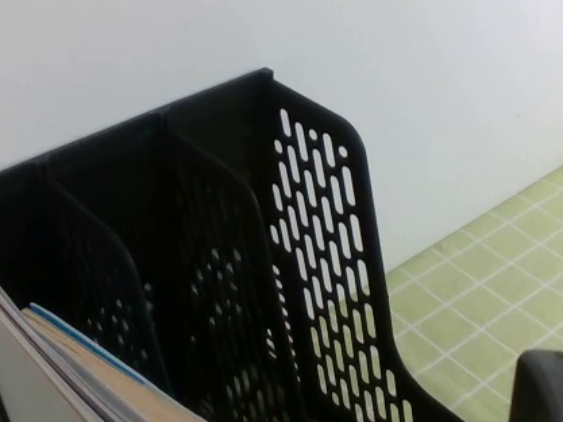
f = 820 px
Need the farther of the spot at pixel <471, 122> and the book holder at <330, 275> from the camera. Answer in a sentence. That would be the spot at pixel <471, 122>.
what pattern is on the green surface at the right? a grid of pale lines
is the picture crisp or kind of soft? a bit soft and grainy
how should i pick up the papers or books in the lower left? grip them together by their edges and pull them out gently so they don't bend.
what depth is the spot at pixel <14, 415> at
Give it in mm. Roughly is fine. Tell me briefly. Maybe 371 mm.
